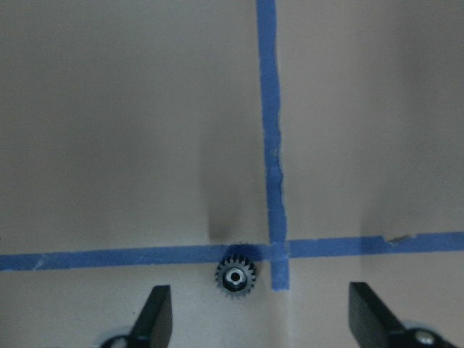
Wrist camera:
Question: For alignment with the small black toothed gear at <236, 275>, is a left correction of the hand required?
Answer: yes

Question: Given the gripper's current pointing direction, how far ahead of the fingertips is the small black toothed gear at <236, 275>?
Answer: 2.2cm

